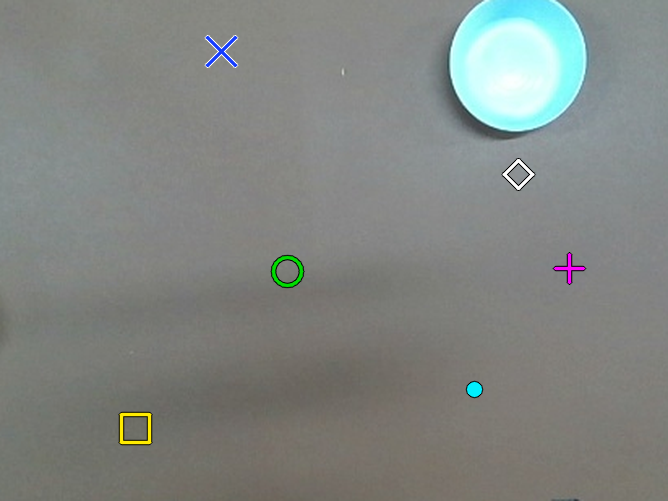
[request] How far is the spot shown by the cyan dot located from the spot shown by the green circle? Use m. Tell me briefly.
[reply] That's roughly 0.22 meters.
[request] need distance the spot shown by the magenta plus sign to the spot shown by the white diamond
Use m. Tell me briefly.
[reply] 0.11 meters
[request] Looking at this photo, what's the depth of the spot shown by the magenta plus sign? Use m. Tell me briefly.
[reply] It's roughly 0.59 meters from the lens.
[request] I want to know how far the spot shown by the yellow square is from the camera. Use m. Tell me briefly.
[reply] Close to 0.68 meters.
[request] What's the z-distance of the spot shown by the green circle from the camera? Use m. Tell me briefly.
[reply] Estimated at 0.64 meters.
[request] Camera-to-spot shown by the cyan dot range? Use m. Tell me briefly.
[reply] Estimated at 0.62 meters.
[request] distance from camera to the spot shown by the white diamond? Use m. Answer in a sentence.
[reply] The camera is 0.59 meters from the spot shown by the white diamond.
